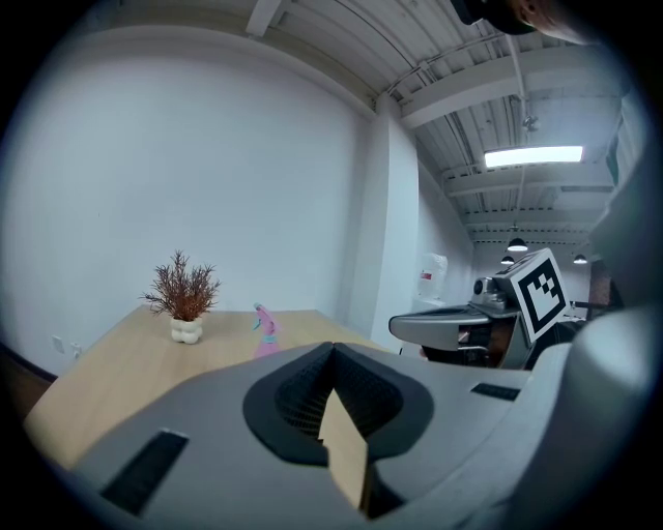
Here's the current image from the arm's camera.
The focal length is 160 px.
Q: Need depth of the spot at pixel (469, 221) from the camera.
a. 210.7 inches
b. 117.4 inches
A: b.
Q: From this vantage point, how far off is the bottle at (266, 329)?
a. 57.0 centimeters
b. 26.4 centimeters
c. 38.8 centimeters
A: c.
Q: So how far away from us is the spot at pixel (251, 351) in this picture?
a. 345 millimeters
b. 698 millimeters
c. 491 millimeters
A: c.
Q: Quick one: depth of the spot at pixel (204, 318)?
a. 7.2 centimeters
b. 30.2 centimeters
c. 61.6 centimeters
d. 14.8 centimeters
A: c.
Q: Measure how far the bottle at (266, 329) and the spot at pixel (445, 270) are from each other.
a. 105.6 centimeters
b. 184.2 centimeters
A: b.
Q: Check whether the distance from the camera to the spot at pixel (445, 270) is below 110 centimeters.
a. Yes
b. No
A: b.
